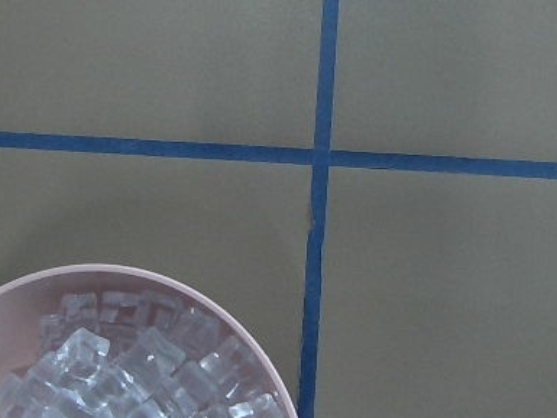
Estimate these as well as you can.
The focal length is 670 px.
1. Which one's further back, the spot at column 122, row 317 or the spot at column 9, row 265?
spot at column 9, row 265
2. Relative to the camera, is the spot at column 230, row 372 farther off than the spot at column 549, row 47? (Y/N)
N
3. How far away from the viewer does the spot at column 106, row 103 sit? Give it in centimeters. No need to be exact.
42
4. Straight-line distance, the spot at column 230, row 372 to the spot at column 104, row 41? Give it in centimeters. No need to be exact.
23
